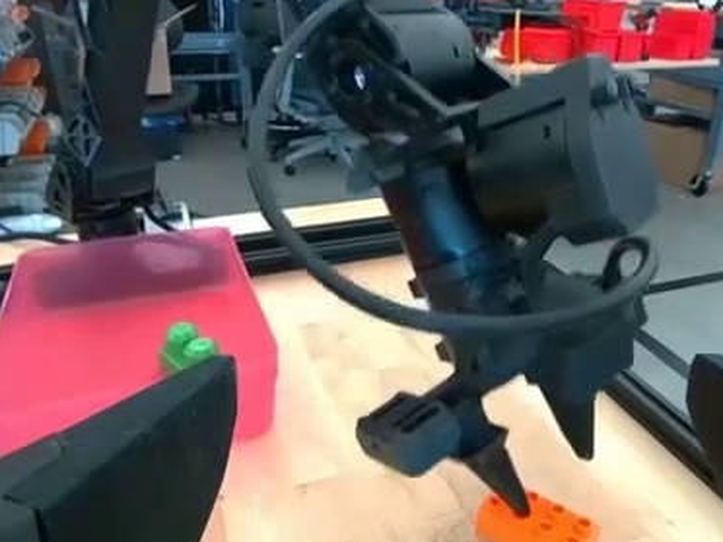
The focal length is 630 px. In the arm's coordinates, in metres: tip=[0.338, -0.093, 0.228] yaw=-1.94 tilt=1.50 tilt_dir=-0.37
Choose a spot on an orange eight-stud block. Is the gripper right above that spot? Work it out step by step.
Orange eight-stud block: pixel (541, 525)
Going straight down, the gripper lands: below the image
Error right in the image ≈ 0.068 m
Error up in the image ≈ 0.171 m
Image right, in the arm's axes = (cos(yaw), sin(yaw)) = (cos(-1.94), sin(-1.94)) = (-0.361, -0.933)
Image up, in the arm's axes = (-sin(yaw), cos(yaw)) = (0.933, -0.361)
Move = error right × image right + error up × image up = 0.068 × (-0.361, -0.933) + 0.171 × (0.933, -0.361) = (0.135, -0.125) m
New position = tip + move = (0.338, -0.093) + (0.135, -0.125) = (0.473, -0.218) m
Length of the move = √(0.135² + (-0.125)²) = 0.184 m
Lined up (within 0.02 m)? 0.184 ≥ 0.02, so no
